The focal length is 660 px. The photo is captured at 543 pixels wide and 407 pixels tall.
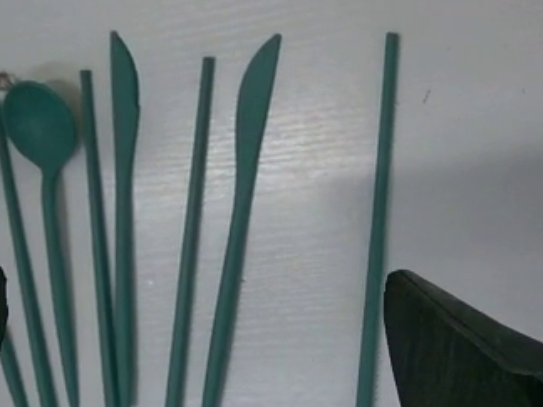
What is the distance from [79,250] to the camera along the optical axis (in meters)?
0.333

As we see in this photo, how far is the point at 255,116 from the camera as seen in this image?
29.4cm

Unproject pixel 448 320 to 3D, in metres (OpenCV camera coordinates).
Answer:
(0.029, 0.019, 0.111)

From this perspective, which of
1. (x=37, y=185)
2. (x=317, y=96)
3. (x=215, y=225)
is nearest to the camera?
(x=317, y=96)

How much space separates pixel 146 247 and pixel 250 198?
6.0 centimetres

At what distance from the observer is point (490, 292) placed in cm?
27.5

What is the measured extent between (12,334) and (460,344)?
30.7 cm

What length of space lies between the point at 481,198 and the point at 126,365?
0.188 m

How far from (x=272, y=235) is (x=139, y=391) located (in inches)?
4.36

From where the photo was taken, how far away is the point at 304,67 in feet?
0.939

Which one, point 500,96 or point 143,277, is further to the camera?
point 143,277

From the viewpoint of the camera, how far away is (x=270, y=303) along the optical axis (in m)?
0.305

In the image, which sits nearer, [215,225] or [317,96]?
[317,96]

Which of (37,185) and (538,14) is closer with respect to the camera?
(538,14)

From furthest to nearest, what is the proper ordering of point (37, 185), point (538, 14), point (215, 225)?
point (37, 185) > point (215, 225) > point (538, 14)

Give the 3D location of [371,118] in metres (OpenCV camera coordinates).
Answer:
(0.041, -0.036, 0.281)

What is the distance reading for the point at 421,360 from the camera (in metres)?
0.125

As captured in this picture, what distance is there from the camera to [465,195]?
273mm

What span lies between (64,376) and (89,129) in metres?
0.132

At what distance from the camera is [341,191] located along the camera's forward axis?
0.947ft

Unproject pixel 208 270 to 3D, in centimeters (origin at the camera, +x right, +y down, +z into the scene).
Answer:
(-3.0, 3.2, 31.2)

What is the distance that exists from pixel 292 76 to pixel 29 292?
18.1 centimetres

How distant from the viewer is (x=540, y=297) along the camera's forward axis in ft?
0.884
